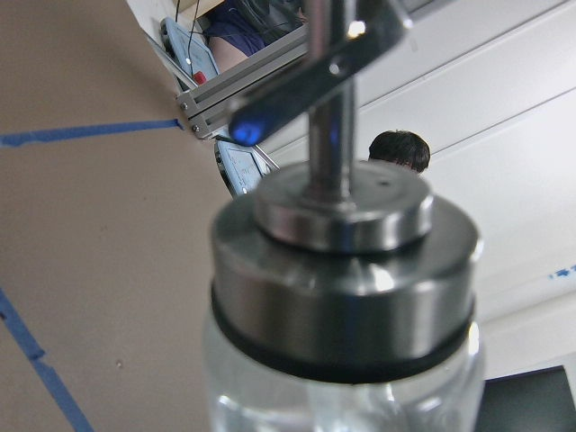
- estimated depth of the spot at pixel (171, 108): 543 millimetres
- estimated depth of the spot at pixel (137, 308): 326 millimetres
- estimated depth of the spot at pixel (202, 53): 1050 millimetres
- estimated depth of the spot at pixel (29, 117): 306 millimetres
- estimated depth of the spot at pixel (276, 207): 195 millimetres
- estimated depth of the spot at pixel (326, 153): 195 millimetres
